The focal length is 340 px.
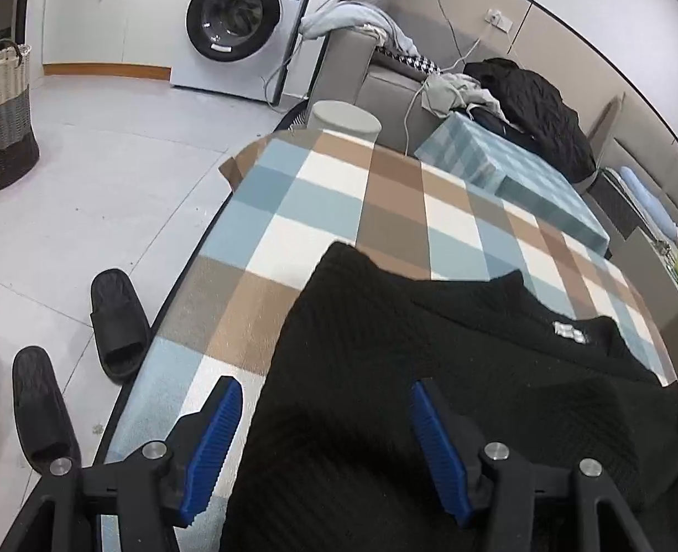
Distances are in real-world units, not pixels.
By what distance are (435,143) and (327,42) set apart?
0.693m

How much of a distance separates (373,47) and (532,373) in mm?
1549

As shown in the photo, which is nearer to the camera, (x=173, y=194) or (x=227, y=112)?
(x=173, y=194)

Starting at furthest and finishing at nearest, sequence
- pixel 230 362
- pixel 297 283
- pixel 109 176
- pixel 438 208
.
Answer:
pixel 109 176
pixel 438 208
pixel 297 283
pixel 230 362

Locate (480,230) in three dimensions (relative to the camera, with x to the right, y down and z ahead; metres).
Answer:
(0.175, -0.058, 0.391)

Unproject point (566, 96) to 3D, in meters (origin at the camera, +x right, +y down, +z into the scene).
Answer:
(1.999, -1.598, 2.157)

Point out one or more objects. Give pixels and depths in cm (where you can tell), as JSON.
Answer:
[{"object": "small black knit garment", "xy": [446, 390]}, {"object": "washing machine", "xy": [241, 14], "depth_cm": 137.3}, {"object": "checked tablecloth", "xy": [335, 196], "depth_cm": 33.1}, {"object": "white neck label", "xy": [570, 330], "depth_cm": 29.9}, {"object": "teal-checked table", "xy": [506, 180], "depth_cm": 91.8}]

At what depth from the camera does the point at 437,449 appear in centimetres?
8.0

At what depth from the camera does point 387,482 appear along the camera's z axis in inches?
5.33

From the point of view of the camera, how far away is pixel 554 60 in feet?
6.347

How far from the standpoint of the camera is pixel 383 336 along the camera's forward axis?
0.609ft

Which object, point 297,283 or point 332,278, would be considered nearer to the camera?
point 332,278

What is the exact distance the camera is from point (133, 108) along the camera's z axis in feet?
4.549

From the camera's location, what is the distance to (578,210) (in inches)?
42.13

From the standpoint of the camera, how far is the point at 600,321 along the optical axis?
326mm

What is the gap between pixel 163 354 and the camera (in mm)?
165

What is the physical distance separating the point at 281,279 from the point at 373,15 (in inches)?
61.60

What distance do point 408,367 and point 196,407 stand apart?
0.382ft
